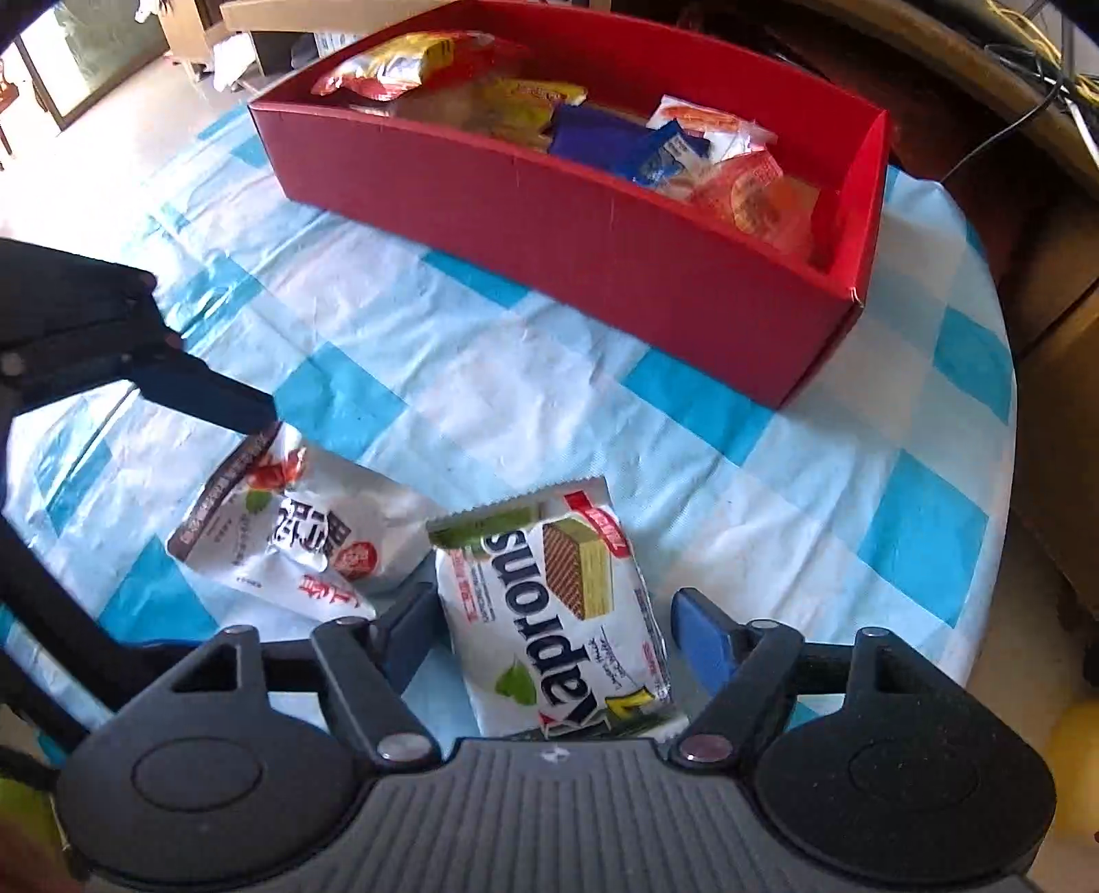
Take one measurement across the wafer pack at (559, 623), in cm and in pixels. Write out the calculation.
Actual size ≈ 5.3 cm
Edge pixels: (456, 653), (648, 598)
Apparent size = √((648 - 456)² + (653 - 598)²) = 200 px
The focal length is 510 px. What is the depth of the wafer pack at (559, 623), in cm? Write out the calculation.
Depth = focal length · actual size / apparent size = 510 · 5.3 / 200 = 13.5 cm
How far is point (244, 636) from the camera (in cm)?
7.9
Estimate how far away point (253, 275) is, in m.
0.208
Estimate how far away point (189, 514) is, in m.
0.145
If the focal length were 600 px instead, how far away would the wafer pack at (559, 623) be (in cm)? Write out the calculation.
Depth = focal length · actual size / apparent size = 600 · 5.3 / 200 = 15.9 cm
